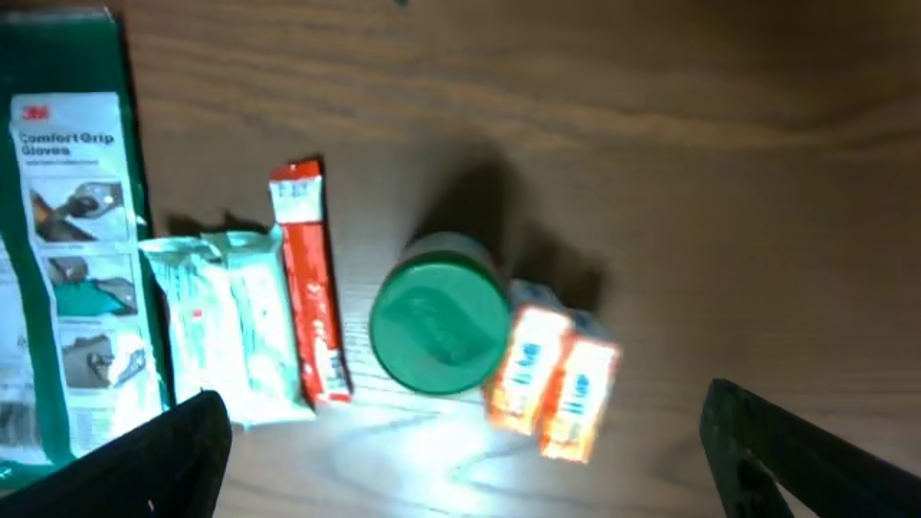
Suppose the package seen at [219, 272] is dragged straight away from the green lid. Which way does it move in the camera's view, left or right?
left

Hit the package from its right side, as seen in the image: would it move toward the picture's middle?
no

